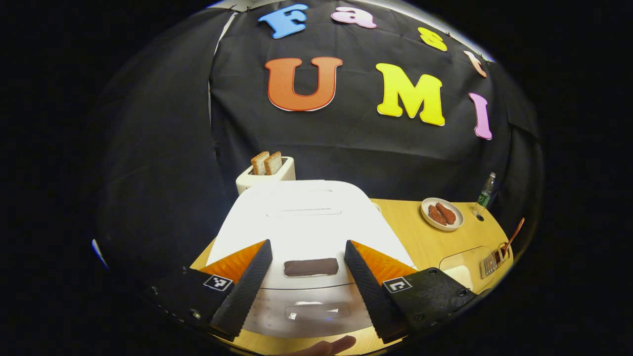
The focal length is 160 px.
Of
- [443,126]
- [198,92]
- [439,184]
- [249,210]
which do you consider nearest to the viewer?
[249,210]

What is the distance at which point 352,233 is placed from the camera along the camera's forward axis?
7.21 inches

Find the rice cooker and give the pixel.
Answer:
(306, 222)

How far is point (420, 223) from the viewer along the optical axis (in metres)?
0.407

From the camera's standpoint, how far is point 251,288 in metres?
0.079

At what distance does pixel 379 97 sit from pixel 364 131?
6.70 inches

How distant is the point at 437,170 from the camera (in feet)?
1.834

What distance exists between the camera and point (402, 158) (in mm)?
575

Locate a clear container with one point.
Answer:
(467, 266)

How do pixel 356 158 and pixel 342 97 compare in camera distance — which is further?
pixel 356 158

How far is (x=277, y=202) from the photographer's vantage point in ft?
0.791

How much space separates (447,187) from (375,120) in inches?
20.78

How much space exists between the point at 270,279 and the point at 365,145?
0.574 metres

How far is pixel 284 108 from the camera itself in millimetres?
527

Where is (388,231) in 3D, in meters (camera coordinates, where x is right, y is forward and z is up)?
(0.094, 0.179, -0.076)

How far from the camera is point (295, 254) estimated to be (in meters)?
0.151

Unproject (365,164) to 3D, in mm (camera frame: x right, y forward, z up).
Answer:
(198, 604, 68)

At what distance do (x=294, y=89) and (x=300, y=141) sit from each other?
23.3cm

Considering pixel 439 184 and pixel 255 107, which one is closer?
pixel 255 107
